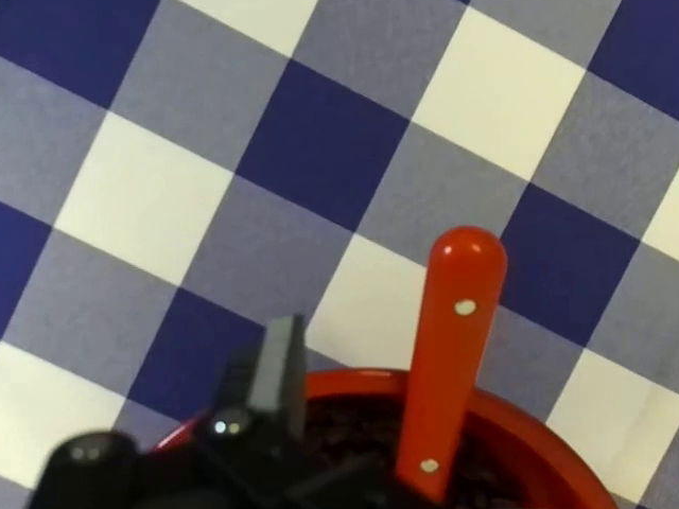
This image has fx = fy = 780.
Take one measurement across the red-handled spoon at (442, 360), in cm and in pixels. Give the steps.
Real size ≈ 1.7 cm
Edges: (413, 353), (477, 370)
Size in the image = √((477 − 413)² + (370 − 353)²) = 66 px
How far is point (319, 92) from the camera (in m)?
0.25
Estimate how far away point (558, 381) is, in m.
0.27
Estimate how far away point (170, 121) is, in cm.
24.8
